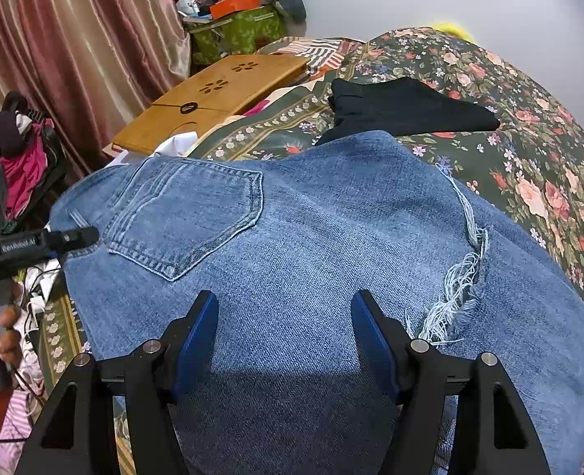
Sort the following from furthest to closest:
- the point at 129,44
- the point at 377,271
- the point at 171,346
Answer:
the point at 129,44 → the point at 377,271 → the point at 171,346

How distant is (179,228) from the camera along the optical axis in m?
0.16

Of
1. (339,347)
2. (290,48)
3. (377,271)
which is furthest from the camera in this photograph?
(290,48)

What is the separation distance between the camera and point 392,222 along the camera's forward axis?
138 mm

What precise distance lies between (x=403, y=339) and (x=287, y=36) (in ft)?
6.00

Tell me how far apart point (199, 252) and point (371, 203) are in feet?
0.35

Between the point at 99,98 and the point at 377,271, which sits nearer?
the point at 377,271

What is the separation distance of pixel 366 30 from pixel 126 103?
4.667 ft

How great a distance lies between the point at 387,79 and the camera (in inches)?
16.74

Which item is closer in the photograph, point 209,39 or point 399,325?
point 399,325

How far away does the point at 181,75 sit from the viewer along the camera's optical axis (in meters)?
1.20

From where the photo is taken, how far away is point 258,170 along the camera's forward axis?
0.19m

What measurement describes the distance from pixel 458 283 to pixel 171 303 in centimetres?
15.5

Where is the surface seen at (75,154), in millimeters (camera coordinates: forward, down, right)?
(973, -457, -1191)

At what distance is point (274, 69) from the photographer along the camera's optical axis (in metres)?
0.58

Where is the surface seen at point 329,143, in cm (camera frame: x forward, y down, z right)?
(19.1, -7.4, 3.0)

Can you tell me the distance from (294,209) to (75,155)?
1.52m

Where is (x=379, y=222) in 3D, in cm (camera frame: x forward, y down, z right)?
(13.9, -0.8, 5.0)

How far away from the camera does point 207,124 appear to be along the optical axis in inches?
17.84

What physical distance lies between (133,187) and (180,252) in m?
0.13

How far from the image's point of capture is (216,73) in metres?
0.62

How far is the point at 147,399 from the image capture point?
0.158 feet

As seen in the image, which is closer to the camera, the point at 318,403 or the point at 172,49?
the point at 318,403
